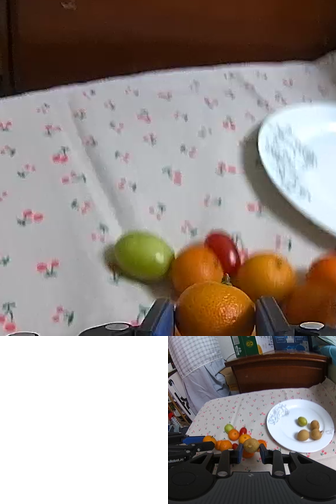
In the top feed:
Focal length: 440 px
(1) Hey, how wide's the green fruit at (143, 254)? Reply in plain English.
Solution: I'd put it at 1.4 inches.
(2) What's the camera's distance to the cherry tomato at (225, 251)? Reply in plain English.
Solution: Roughly 10.3 inches.
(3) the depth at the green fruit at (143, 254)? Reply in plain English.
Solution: Looks like 9.6 inches.
